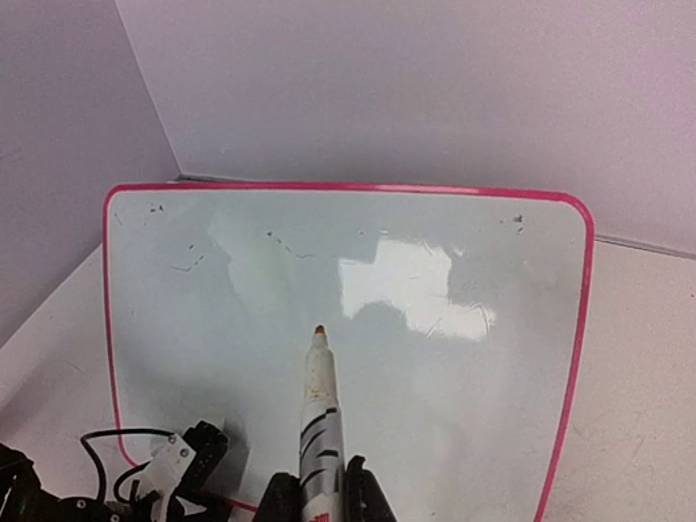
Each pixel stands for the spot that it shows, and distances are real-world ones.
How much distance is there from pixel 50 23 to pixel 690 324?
110.5cm

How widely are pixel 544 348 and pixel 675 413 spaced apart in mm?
293

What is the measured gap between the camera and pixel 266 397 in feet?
1.144

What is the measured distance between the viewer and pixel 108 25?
0.746m

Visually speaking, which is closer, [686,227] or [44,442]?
[44,442]

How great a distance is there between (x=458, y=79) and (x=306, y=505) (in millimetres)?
611

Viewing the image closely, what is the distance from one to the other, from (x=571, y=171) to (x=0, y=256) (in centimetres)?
93.6

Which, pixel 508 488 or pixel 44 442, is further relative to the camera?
pixel 44 442

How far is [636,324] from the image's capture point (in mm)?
490

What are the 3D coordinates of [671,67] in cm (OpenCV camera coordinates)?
(39.8, -23.4, 43.3)

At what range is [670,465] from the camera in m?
0.357

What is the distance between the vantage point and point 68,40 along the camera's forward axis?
2.220ft

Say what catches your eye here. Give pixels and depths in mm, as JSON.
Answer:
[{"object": "marker", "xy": [318, 406], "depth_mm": 104}]

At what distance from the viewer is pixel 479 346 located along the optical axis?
0.278m

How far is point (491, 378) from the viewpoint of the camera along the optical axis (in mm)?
275

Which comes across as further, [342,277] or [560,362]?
[342,277]

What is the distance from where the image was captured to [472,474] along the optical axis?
281 millimetres

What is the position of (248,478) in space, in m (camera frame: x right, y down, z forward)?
(-0.085, 0.191, 0.365)
